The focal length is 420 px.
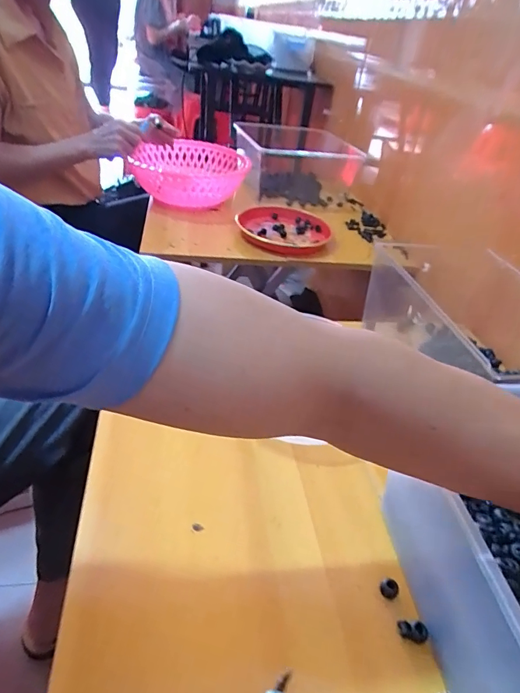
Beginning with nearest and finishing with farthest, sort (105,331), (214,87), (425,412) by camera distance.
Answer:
(105,331) < (425,412) < (214,87)

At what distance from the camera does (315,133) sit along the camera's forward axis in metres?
1.292

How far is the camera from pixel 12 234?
0.157m

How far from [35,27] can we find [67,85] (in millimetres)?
109

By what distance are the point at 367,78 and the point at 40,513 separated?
205.5 centimetres

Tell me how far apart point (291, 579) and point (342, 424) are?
0.953 ft

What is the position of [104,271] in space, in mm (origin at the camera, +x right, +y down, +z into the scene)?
(-67, -32, 178)

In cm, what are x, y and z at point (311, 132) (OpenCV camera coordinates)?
(16.2, -67.1, 130.5)

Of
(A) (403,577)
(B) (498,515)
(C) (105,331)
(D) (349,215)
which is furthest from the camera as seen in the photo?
(D) (349,215)

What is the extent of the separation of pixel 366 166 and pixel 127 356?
1.927 meters

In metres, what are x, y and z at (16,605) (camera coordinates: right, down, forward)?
(-0.438, 0.466, 0.748)

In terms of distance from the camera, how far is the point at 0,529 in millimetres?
832

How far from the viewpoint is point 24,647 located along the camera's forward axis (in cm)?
69.2

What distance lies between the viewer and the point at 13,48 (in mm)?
797

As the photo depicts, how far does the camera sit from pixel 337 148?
1216mm

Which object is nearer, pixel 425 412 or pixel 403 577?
pixel 425 412

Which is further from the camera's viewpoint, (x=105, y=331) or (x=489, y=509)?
(x=489, y=509)

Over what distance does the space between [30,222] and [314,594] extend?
0.441 meters

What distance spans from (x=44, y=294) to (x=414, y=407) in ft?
0.625

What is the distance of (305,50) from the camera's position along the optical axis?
1.765 meters

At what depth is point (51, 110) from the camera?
0.927 m

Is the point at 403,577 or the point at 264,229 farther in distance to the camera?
the point at 264,229

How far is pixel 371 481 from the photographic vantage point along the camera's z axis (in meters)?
0.449
